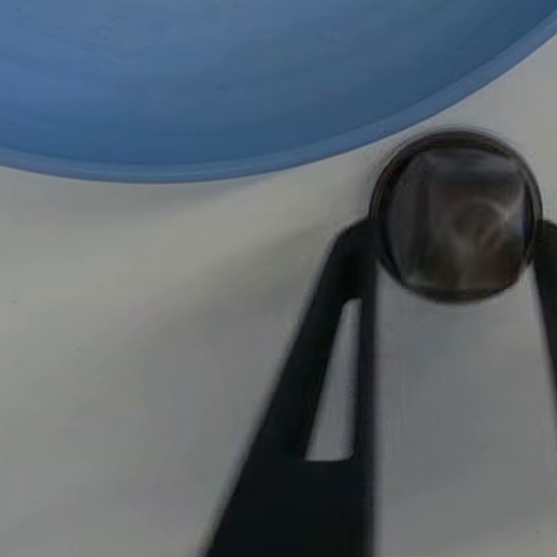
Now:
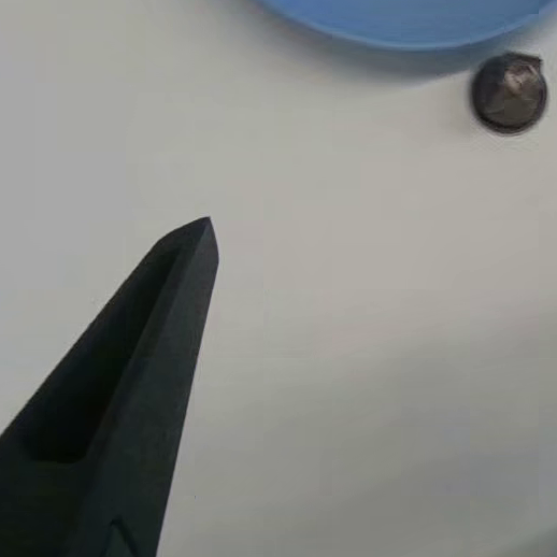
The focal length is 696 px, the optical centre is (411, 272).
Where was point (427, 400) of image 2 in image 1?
out of view
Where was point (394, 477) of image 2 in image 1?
out of view
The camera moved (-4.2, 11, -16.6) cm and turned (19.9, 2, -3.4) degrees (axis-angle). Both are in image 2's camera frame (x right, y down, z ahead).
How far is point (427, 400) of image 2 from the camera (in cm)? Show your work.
Match in image 1: out of view, so can't triangulate
Estimated depth ≈ 29.8 cm
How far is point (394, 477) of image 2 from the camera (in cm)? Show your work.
Match in image 1: out of view, so can't triangulate
Estimated depth ≈ 29.5 cm
